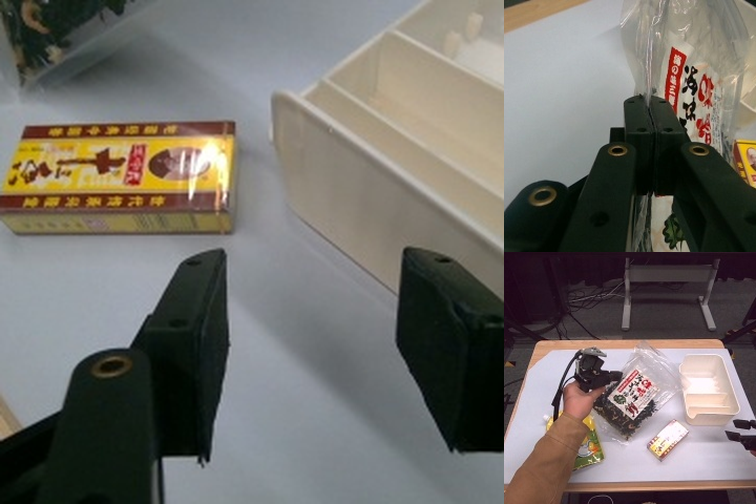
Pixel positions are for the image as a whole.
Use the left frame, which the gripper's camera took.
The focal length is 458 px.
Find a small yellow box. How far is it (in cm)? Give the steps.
Pixel: (118, 175)
Edge pixels: (2, 182), (233, 176)
Size in the image = sqrt((233 - 2)^2 + (182 - 176)^2) = 231 px
True size ≈ 12.1 cm
Depth = focal length * true size / size in the image = 458 * 12.1 / 231 = 24.0 cm
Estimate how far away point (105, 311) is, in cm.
22.4
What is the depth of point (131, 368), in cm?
6.8
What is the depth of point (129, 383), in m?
0.07
